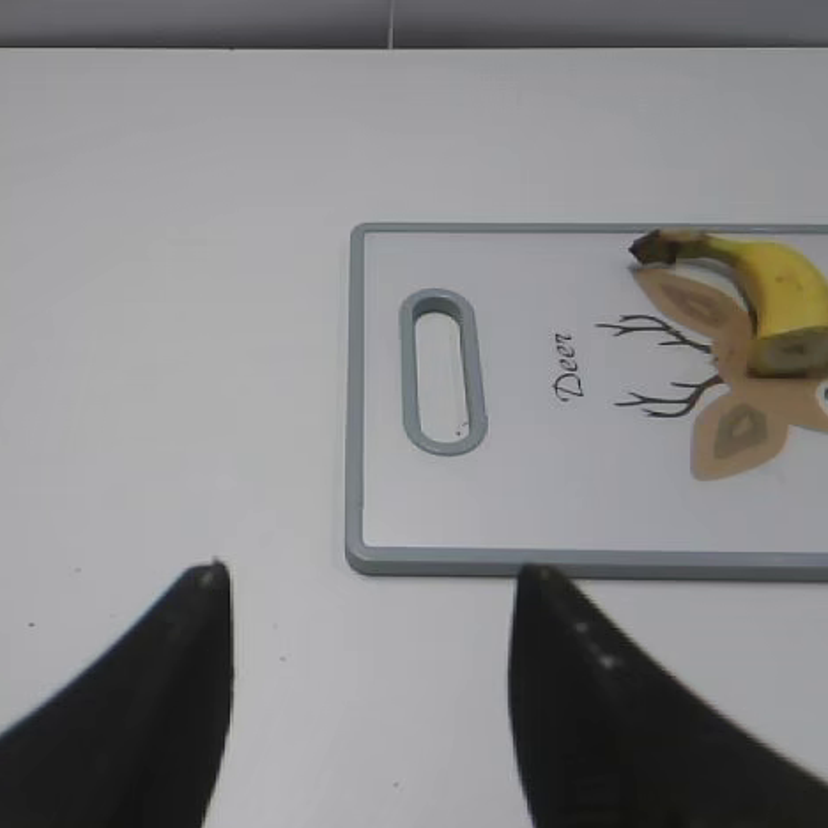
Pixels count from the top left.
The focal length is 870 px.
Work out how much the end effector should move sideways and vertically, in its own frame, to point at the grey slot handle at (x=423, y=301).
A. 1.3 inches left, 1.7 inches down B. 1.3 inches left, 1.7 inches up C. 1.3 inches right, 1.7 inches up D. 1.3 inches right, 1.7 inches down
D
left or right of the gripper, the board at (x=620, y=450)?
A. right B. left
A
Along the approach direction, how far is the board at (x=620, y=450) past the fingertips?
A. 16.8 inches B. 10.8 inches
B
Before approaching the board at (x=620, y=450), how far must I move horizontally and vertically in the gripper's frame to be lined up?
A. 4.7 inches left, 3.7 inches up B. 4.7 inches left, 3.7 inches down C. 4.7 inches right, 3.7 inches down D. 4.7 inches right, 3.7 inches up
C
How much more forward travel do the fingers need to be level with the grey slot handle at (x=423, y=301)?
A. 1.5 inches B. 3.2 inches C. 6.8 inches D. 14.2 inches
D
